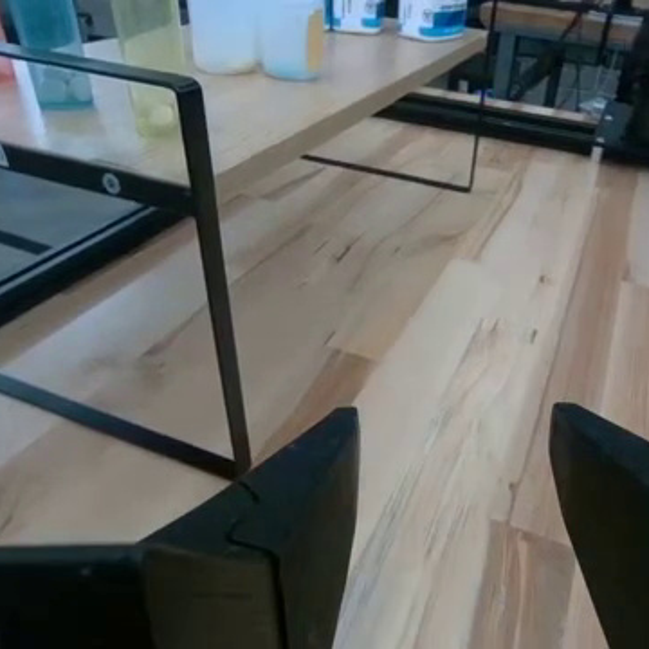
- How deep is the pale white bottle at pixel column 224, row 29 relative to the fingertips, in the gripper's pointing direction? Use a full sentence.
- In the gripper's forward direction, the gap from the tips to the pale white bottle at pixel column 224, row 29 measures 24.9 cm.
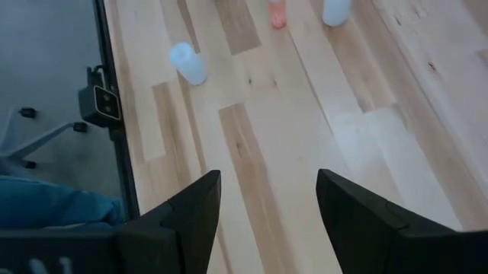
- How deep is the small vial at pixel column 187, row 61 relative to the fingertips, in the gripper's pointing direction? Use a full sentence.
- In the gripper's forward direction, the gap from the tips to the small vial at pixel column 187, row 61 measures 22.8 cm.
